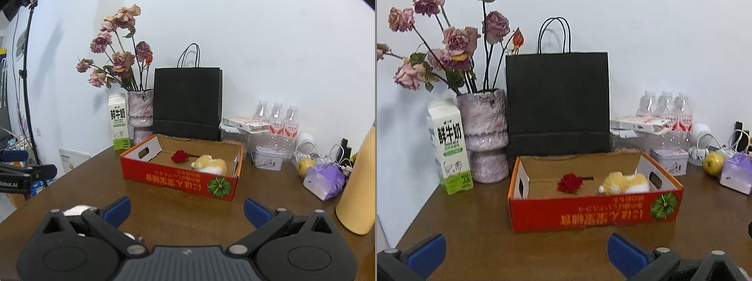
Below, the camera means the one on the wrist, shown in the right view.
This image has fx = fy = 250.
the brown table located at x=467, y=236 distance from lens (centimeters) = 46.0
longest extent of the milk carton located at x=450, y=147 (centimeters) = 23.5
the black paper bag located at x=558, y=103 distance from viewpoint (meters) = 0.599
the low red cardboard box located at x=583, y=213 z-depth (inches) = 17.1
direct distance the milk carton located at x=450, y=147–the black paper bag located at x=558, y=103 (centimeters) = 28.1
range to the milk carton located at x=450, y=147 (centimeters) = 59.5
